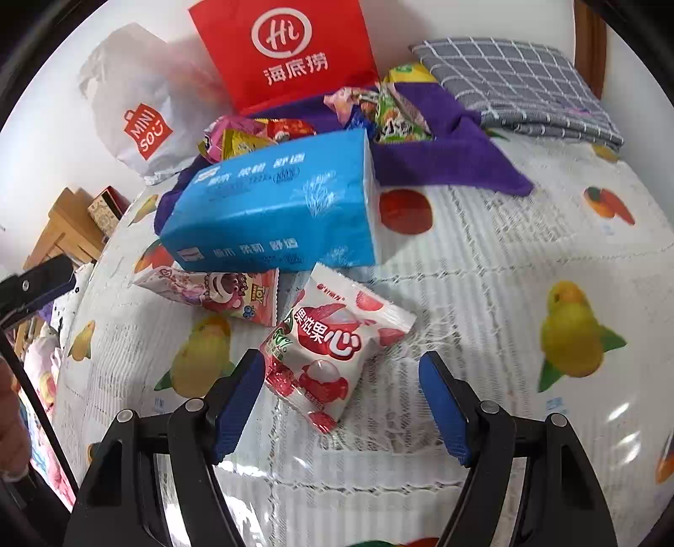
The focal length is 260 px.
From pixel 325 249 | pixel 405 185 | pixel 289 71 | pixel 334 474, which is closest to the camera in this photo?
pixel 334 474

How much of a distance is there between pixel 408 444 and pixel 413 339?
5.6cm

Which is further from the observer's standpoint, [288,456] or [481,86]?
[481,86]

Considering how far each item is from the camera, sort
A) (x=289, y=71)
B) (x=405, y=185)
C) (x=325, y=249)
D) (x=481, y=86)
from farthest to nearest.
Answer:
(x=289, y=71)
(x=481, y=86)
(x=405, y=185)
(x=325, y=249)

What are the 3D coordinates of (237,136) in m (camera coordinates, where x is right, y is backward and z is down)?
(-0.095, -0.193, -0.136)

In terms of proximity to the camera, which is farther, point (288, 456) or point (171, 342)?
point (171, 342)

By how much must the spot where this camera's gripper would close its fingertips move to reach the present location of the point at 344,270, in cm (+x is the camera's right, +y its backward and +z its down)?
(0.0, -3.9, -4.7)

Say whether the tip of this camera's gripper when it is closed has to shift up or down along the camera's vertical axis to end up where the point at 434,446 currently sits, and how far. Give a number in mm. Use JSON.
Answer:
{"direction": "down", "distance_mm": 39}

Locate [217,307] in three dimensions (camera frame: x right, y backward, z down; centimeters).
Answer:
(-8.3, -15.8, 1.4)

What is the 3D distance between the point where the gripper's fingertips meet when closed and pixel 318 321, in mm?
23

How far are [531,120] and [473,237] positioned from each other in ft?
0.712

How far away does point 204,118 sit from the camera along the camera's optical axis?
1.026 feet

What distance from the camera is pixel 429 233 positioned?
17.0 cm

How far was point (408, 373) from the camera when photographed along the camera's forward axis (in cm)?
12.4

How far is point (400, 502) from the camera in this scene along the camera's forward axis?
8.9cm

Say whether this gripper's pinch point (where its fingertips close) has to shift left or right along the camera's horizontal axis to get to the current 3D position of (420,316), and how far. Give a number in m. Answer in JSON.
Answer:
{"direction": "right", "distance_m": 0.042}

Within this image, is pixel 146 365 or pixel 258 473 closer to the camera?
pixel 258 473

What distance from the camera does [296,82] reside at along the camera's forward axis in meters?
0.287

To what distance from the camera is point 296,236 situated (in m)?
0.147

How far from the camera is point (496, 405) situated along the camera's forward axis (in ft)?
0.225

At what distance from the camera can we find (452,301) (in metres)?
0.141

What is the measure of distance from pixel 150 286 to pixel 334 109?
26.7cm

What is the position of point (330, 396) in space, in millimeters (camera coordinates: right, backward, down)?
(-6, -113, 51)

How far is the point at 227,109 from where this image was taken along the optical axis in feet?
1.096

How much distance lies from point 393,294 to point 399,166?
0.108m

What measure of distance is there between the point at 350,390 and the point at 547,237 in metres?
0.173

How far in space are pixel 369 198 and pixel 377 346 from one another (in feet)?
0.255
